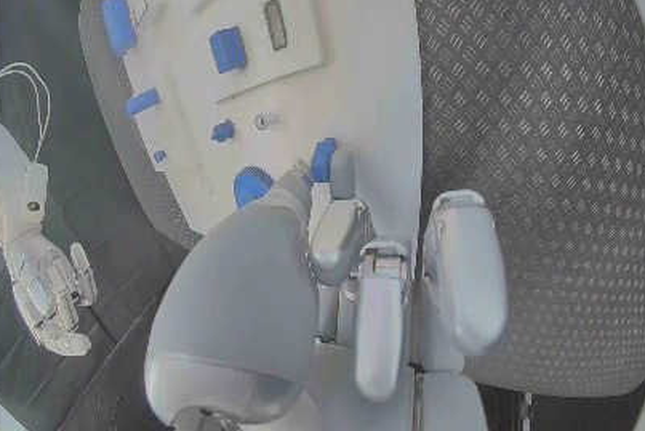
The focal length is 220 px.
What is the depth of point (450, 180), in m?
0.110
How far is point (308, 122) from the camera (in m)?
0.140
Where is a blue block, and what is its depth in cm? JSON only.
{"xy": [228, 47], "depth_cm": 11.7}
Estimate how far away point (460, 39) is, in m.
0.073
